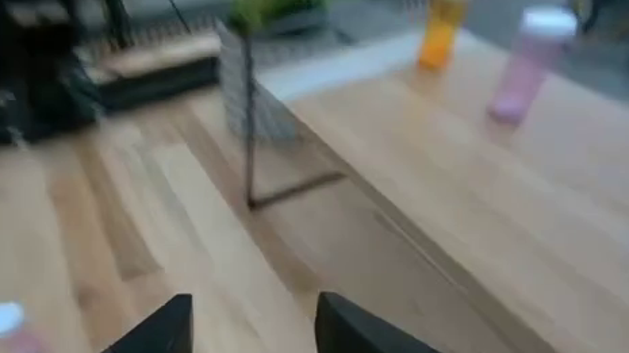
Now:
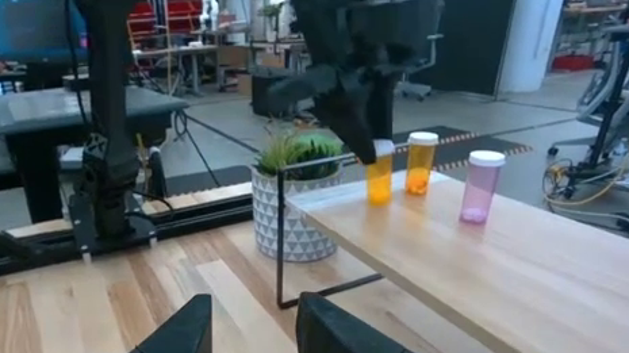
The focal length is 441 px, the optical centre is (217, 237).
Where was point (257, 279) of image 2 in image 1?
[224, 166]
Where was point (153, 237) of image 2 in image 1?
[101, 115]
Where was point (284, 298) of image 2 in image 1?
[256, 194]
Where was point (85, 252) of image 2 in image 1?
[20, 138]
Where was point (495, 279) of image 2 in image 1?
[532, 221]
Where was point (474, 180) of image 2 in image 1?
[522, 57]
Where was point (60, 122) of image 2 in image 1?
out of view
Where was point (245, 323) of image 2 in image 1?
[209, 231]
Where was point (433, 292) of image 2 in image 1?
[447, 246]
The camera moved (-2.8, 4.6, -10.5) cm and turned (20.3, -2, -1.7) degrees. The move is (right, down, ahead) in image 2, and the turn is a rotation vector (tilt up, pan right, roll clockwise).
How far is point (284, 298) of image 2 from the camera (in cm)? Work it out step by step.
Match in image 1: (256, 194)
Lens distortion: small
With the camera's turn undone = (256, 194) rotated by (-20.3, 2, 1.7) degrees = (272, 355)
Disparity in y = 355 − 298 = 57 px
Pixels from centre = 355 − 237 = 118 px
Depth = (focal length × move down − pixels from centre × move ahead) ÷ disparity = (441 × 4.6 − 118 × (-10.5)) ÷ 57 = (2028.6 − (-1239)) ÷ 57 = 3267.6 ÷ 57 = 57.3 cm
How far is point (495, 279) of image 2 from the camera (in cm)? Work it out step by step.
Match in image 1: (532, 221)
Lens distortion: small
With the camera's turn undone = (532, 221) rotated by (-20.3, 2, 1.7) degrees = (573, 395)
Disparity in y = 395 − 279 = 116 px
Pixels from centre = 395 − 237 = 158 px
Depth = (focal length × move down − pixels from centre × move ahead) ÷ disparity = (441 × 4.6 − 158 × (-10.5)) ÷ 116 = (2028.6 − (-1659)) ÷ 116 = 3687.6 ÷ 116 = 31.8 cm
